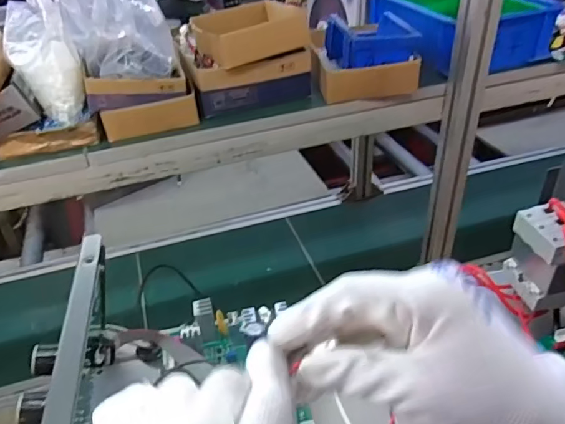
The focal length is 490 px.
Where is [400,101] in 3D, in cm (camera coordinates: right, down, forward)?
(18.0, -16.8, 76.0)

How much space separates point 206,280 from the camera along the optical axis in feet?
3.362

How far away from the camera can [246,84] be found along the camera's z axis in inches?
28.06

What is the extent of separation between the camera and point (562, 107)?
5.343 ft

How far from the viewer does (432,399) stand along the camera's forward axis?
0.210m

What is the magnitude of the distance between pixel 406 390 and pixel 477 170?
1.268m

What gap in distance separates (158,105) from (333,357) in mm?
550

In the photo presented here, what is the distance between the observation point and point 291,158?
57.01 inches

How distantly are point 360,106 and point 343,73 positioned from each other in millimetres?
58

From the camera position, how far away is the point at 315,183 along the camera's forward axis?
135.5cm

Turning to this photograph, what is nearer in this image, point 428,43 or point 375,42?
point 375,42

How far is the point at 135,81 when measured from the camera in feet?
2.132

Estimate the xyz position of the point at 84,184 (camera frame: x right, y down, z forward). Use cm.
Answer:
(-27.8, -3.8, 68.1)

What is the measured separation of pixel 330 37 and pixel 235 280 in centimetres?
49.9

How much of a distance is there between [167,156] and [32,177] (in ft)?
0.601

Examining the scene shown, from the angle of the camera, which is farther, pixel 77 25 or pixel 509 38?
pixel 509 38

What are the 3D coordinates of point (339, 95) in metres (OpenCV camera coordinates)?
(0.085, -0.173, 0.747)

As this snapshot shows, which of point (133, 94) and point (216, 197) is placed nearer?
point (133, 94)

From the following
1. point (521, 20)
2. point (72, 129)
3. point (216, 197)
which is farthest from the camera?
point (216, 197)

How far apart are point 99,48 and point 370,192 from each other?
0.748m

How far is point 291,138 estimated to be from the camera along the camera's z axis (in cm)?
74.3

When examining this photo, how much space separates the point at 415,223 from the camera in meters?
1.080

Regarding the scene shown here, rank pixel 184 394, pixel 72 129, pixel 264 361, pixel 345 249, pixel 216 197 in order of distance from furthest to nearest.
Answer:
pixel 216 197 > pixel 345 249 > pixel 72 129 > pixel 264 361 > pixel 184 394
